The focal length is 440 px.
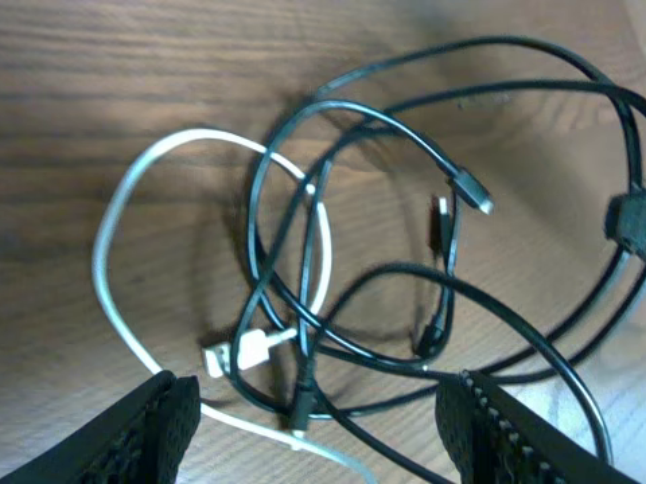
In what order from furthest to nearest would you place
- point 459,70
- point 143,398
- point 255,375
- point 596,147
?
point 596,147 → point 459,70 → point 255,375 → point 143,398

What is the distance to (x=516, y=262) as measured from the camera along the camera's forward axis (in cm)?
33.3

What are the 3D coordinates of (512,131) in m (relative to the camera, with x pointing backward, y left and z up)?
(-0.376, -0.163, 0.096)

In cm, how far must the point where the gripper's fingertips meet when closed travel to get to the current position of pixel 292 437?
11.2

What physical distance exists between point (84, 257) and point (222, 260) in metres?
0.056

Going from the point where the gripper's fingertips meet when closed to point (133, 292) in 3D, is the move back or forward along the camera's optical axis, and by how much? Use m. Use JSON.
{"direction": "forward", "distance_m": 0.076}

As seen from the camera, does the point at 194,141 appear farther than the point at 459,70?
No

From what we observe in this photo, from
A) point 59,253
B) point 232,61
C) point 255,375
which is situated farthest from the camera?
point 232,61

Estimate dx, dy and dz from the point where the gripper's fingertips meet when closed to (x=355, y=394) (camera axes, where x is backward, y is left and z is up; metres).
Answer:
(-0.125, -0.018, -0.043)

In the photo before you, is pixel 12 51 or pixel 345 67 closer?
pixel 12 51

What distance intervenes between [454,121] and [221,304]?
0.230m

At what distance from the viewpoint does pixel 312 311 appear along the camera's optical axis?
0.712 ft

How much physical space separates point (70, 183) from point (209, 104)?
75 millimetres

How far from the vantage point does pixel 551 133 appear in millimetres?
421

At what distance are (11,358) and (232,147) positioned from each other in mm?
124

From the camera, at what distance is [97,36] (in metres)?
0.186

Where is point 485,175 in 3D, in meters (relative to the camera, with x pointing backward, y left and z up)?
(-0.336, -0.124, 0.051)

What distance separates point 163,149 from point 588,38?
58.2 centimetres

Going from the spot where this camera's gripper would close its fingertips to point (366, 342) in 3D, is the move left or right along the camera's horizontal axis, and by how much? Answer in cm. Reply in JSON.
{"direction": "right", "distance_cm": 2.5}

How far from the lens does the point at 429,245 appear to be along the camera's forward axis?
0.279 m

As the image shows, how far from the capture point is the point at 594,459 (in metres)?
0.061

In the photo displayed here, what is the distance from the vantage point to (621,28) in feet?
2.094

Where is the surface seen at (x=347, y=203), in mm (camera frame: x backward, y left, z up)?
(-247, -14, 22)

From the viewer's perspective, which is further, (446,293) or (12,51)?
(446,293)

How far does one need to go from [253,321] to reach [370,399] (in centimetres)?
7.7

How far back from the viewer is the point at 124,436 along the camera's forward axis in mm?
71

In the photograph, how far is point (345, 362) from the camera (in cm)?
22.2
